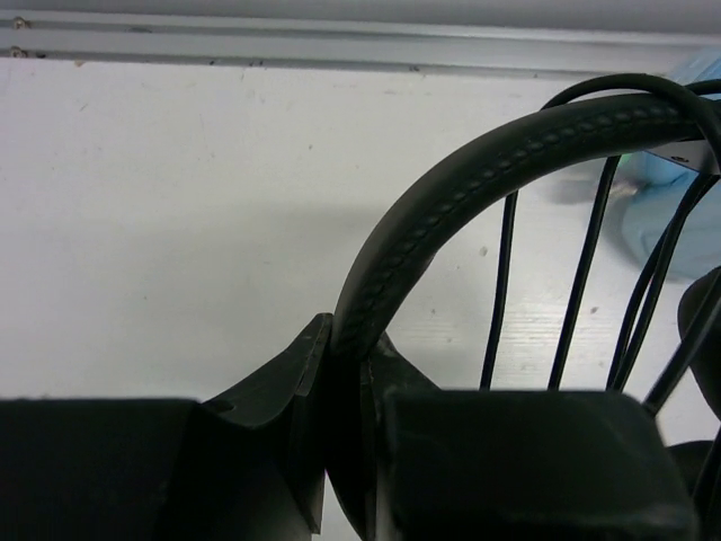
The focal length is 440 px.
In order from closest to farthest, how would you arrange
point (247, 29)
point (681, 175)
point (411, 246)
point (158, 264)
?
point (411, 246) < point (681, 175) < point (158, 264) < point (247, 29)

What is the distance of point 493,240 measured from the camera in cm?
38.5

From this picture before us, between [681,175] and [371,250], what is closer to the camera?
[371,250]

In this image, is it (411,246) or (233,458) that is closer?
(233,458)

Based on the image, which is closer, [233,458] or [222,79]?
[233,458]

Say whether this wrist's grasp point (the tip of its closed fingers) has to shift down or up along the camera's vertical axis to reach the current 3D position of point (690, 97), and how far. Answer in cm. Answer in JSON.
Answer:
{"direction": "up", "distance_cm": 5.4}

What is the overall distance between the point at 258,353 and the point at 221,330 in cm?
3.8

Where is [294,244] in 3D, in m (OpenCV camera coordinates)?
(-0.061, -0.028, 0.388)

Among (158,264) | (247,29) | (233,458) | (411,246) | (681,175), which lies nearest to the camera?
(233,458)

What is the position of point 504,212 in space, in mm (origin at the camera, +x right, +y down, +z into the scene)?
(120, -54, 374)

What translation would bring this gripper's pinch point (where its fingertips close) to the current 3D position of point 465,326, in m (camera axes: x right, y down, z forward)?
(0.094, 0.027, 0.232)

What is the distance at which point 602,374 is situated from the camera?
376mm

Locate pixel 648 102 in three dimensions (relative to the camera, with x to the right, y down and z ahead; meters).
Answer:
(0.061, -0.038, 0.094)

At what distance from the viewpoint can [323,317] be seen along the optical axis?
0.145 metres

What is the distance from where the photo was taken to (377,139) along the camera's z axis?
393 mm

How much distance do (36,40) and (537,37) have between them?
0.481 m

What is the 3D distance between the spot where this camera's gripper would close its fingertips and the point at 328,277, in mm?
238

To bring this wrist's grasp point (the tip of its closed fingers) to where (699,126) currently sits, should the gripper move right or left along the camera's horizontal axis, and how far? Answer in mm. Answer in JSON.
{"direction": "right", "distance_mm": 78}

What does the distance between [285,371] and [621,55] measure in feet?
1.525

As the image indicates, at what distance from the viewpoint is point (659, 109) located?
0.094 meters

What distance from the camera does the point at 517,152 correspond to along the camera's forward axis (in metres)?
0.093

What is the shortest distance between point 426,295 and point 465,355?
61 mm

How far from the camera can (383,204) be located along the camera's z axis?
1.277 ft

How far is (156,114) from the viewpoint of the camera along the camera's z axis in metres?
0.398

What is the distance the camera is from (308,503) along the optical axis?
0.089 meters

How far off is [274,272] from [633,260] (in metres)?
0.315

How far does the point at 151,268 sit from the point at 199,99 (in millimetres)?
159
